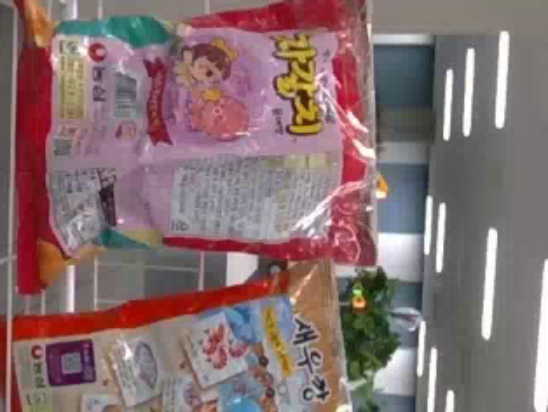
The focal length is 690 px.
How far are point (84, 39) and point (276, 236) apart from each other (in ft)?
0.526

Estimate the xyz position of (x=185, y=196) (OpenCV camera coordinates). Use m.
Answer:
(-0.051, -0.006, 0.393)

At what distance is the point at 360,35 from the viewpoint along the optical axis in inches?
16.43

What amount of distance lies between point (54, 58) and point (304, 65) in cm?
14.1

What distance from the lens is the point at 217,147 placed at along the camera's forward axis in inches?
14.88

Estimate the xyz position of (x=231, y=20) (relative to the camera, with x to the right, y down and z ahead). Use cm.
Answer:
(-2.7, -11.3, 41.6)

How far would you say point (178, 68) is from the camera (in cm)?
38.4

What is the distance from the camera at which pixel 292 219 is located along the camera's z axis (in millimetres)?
412

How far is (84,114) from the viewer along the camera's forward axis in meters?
0.380

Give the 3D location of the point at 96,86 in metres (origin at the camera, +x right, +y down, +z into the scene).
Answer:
(-0.101, -0.068, 0.382)

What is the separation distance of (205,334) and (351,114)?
0.157 m

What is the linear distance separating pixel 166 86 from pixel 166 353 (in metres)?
0.158

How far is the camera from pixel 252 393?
15.94 inches

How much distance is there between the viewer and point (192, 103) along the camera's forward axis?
37.7cm

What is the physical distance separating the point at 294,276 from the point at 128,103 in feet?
0.468

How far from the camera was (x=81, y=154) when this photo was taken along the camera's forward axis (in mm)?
377

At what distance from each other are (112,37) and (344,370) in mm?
244

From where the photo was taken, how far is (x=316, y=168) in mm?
404
